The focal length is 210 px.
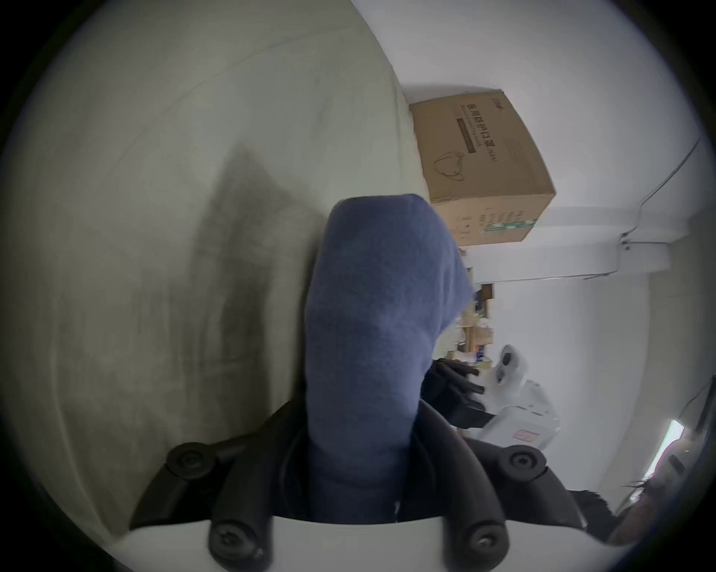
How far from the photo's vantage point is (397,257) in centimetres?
6.7

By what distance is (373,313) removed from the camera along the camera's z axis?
6.4 centimetres

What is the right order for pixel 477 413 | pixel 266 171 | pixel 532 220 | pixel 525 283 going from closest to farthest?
pixel 266 171, pixel 477 413, pixel 532 220, pixel 525 283

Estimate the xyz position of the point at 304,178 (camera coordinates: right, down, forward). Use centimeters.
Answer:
(-2.7, -5.4, 9.5)

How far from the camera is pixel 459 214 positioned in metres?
0.729

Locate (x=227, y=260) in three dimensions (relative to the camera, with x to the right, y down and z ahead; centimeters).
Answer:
(-4.3, -0.9, 6.1)

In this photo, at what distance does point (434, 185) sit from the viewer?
2.236 feet

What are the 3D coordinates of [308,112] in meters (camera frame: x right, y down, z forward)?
(-0.029, -0.100, 0.092)

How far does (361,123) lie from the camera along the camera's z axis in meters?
0.163

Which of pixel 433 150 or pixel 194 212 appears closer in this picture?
pixel 194 212

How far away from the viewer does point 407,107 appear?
67.0 centimetres

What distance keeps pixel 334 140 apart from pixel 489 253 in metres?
3.285

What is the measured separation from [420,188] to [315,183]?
19.47 inches

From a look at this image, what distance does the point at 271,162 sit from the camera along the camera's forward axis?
0.075 meters

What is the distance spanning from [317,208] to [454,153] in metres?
0.822

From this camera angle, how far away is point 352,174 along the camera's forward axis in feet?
0.467

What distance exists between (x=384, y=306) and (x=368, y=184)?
0.457 feet

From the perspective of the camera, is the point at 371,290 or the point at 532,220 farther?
the point at 532,220

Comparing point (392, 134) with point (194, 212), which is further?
point (392, 134)

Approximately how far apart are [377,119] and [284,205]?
0.223 meters

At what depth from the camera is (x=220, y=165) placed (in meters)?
0.054

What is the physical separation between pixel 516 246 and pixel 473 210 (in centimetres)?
269.6

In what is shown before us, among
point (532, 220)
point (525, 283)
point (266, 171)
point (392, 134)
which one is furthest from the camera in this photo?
point (525, 283)
